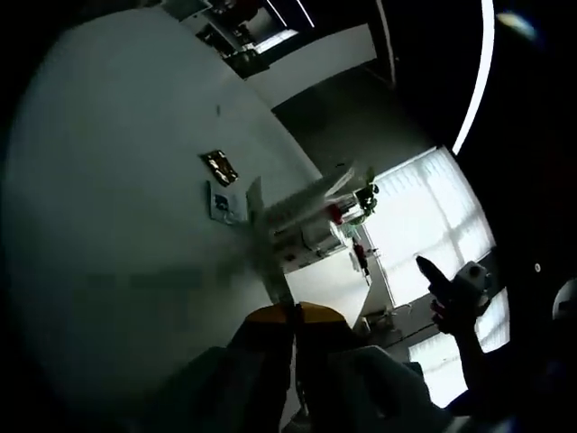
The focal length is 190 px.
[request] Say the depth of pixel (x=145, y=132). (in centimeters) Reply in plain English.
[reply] Measured from the camera, pixel (x=145, y=132) is 16.5 centimeters away.
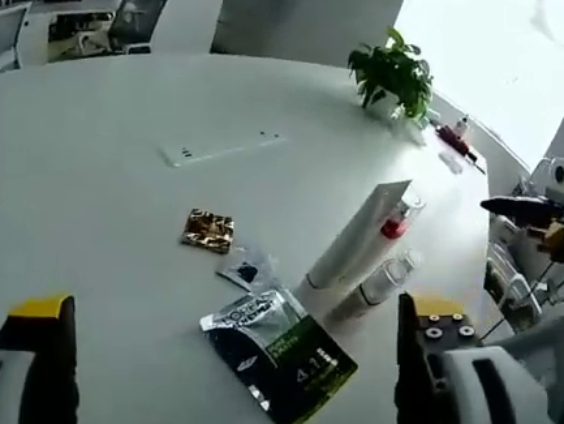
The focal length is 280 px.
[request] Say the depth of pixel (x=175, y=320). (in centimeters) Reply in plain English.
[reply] Measured from the camera, pixel (x=175, y=320) is 25.7 centimeters away.
